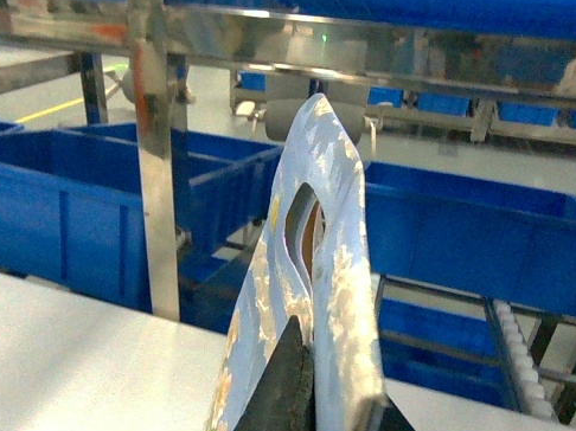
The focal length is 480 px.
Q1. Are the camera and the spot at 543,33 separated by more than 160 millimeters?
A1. Yes.

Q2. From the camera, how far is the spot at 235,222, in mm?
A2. About 954 millimeters.

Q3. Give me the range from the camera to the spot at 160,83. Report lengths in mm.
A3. About 436 millimeters.

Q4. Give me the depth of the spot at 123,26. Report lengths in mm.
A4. About 424 millimeters.

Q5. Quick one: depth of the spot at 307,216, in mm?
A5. About 121 millimeters.

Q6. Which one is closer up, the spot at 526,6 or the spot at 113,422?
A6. The spot at 526,6.

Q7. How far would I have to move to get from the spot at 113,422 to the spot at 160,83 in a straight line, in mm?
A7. About 321 millimeters.

